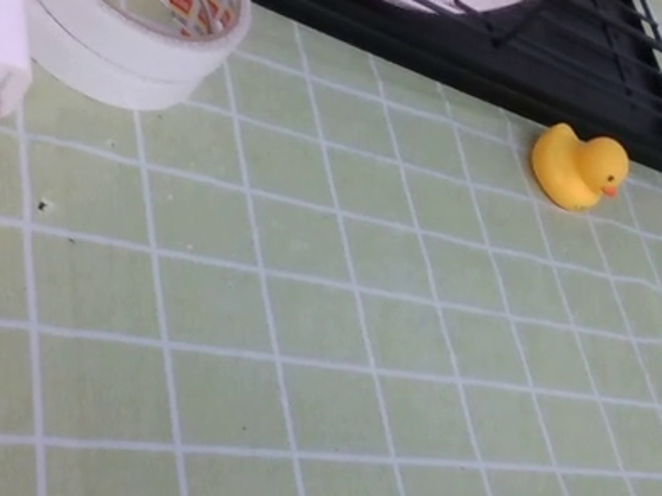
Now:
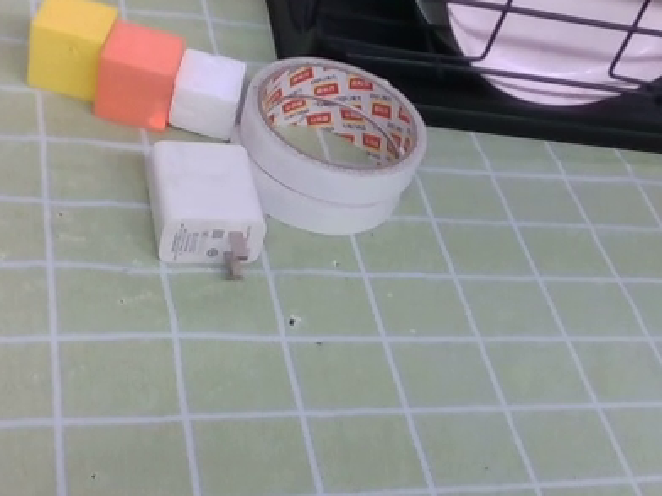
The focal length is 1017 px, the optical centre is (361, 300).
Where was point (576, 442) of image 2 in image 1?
[345, 410]
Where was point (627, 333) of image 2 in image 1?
[416, 292]
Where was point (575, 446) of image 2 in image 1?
[343, 414]
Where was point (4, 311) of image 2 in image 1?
out of view
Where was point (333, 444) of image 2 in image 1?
[67, 373]
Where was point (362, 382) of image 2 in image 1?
[117, 299]
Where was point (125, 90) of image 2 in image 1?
out of view
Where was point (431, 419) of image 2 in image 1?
[191, 358]
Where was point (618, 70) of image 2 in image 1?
out of view
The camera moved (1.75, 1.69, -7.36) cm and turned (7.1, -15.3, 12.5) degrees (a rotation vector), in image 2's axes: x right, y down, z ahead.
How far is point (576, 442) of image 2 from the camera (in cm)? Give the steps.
In image 1: (345, 410)
Lens distortion: small
Corrected for the turn = (345, 410) rotated by (-7.1, 15.3, -12.5) degrees = (663, 516)
Disparity in x = 663 − 576 = 87 px
Pixels from centre = 663 − 361 = 302 px
Depth = (focal length × move right − pixels from centre × move ahead) ÷ disparity = (1017 × 1.75 − 302 × (-7.36)) ÷ 87 = (1779.75 − (-2222.72)) ÷ 87 = 4002.47 ÷ 87 = 46.0 cm
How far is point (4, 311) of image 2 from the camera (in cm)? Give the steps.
In image 1: out of view, so can't triangulate
Depth ≈ 41.0 cm
